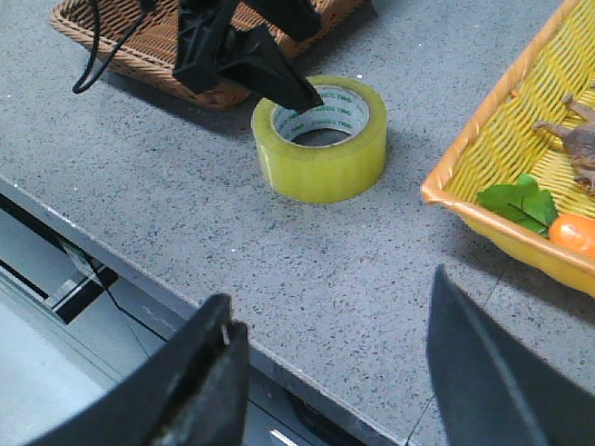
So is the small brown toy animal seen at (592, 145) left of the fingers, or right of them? It's right for the small brown toy animal seen at (592, 145).
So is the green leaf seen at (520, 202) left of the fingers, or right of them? It's right for the green leaf seen at (520, 202).
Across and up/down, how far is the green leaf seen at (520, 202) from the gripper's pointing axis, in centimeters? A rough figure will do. The in-plane displacement from the gripper axis to the green leaf seen at (520, 202) amounts to 12 centimeters right and 7 centimeters down.
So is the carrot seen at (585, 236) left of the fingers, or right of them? It's right for the carrot seen at (585, 236).
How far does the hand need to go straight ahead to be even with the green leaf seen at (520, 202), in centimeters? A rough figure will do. 23 centimeters or so.
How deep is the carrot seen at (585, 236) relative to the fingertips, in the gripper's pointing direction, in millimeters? Approx. 216 millimeters.
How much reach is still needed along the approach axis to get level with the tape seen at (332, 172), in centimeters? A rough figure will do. Close to 30 centimeters.
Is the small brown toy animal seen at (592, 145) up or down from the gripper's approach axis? For pointing at the small brown toy animal seen at (592, 145), the required vertical shift in gripper coordinates is down.
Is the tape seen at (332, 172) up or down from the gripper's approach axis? In the end effector's frame, pointing straight at the tape seen at (332, 172) requires the gripper to move down.
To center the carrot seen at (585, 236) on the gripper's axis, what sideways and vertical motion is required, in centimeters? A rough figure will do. Aligning the claw with the carrot seen at (585, 236) in the gripper frame takes 16 centimeters right and 8 centimeters down.
